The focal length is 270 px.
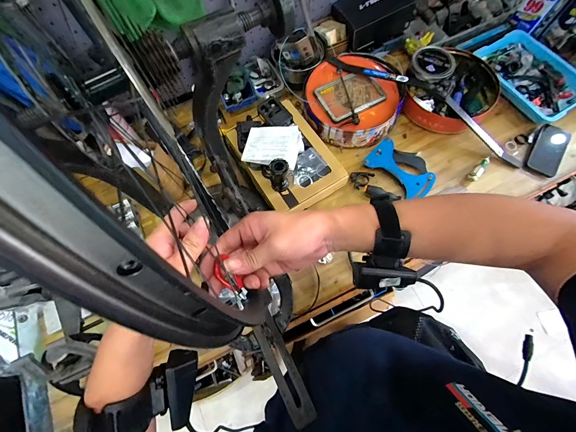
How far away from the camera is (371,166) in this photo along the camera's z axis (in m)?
0.799

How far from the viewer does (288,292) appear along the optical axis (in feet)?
1.165

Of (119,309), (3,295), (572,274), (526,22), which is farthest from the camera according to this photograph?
(526,22)

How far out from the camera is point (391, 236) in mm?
290

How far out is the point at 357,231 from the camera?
294mm

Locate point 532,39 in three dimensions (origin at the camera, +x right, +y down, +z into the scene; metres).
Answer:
(0.821, -0.593, 0.918)

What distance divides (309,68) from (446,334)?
0.822 metres

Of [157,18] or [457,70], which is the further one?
[457,70]

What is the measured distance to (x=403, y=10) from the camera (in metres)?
0.857

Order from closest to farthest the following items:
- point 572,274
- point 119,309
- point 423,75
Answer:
point 119,309 → point 572,274 → point 423,75

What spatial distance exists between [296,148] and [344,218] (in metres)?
0.459

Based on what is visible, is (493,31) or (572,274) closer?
(572,274)

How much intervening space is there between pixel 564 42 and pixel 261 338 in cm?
132.8

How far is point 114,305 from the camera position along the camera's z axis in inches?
3.86

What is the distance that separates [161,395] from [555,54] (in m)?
1.398

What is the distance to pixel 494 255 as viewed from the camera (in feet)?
0.904

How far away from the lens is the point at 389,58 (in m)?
0.872

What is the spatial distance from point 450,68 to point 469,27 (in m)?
0.262

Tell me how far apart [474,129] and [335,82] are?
42.0 centimetres

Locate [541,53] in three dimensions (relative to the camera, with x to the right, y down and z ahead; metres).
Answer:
(0.847, -0.543, 0.913)

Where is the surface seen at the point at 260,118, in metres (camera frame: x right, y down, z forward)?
(-0.081, -0.292, 0.819)

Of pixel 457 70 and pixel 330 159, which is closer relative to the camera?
pixel 330 159

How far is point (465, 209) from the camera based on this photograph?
27.4 cm
